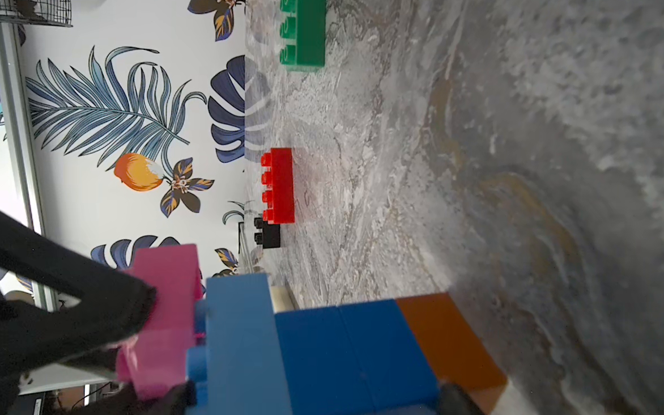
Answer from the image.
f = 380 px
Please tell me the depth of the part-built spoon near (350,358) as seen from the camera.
Estimated at 10.2 cm.
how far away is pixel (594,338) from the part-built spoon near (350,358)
Approximately 5.4 cm.
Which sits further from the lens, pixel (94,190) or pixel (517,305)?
I think pixel (94,190).
